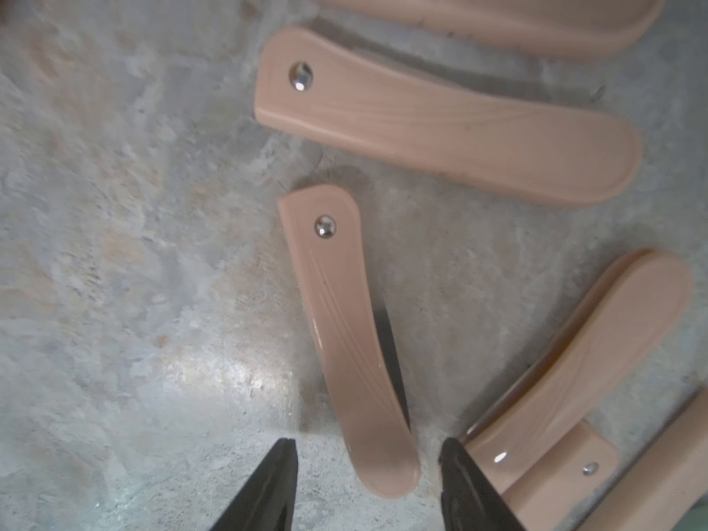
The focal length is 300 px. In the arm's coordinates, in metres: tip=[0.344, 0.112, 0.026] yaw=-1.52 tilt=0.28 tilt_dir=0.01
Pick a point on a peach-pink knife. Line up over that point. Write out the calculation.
Peach-pink knife: pixel (344, 321)
Spot straight below the gripper: (368, 444)
Gap right in the image ~ -0.007 m
Gap up in the image ~ 0.039 m
Image right, in the arm's axes = (cos(yaw), sin(yaw)) = (cos(-1.52), sin(-1.52)) = (0.051, -0.999)
Image up, in the arm's axes = (-sin(yaw), cos(yaw)) = (0.999, 0.051)
Move = gap right * image right + gap up * image up = -0.007 * (0.051, -0.999) + 0.039 * (0.999, 0.051) = (0.039, 0.009) m
Goal = tip + move = (0.344, 0.112) + (0.039, 0.009) = (0.383, 0.121) m
Distance to move = sqrt(0.039**2 + 0.009**2) = 0.040 m
Lined up before moving (within 0.02 m)? 0.040 >= 0.02, so no
